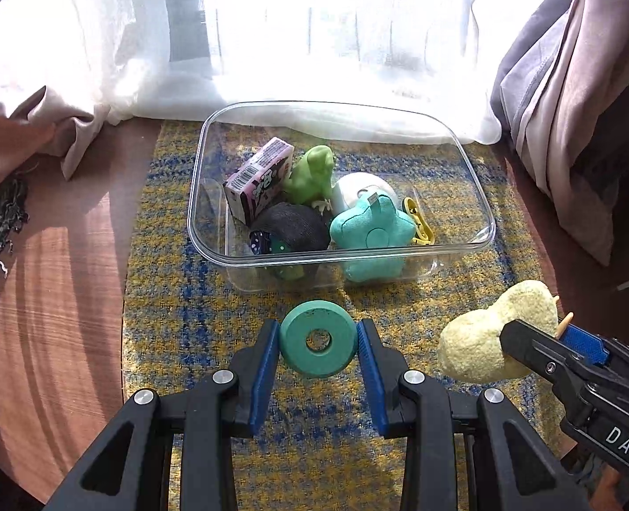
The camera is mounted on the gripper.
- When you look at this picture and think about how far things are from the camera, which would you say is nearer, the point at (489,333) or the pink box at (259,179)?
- The point at (489,333).
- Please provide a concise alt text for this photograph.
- A robotic gripper holds a ring-shaped object near a clear container of small items on a plaid mat.
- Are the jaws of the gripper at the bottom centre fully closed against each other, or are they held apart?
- The jaws are held apart, with an object between them.
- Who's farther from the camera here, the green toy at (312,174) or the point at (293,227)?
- The green toy.
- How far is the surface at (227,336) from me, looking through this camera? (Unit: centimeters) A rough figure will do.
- About 21 centimeters.
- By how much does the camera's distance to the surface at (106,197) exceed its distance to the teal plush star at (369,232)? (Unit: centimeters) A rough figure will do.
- About 3 centimeters.
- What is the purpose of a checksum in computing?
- A checksum is used to detect errors in data that has been stored or transmitted.
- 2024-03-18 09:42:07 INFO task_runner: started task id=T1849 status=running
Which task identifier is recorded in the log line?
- The recorded task identifier is T1849.
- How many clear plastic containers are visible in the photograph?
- One container
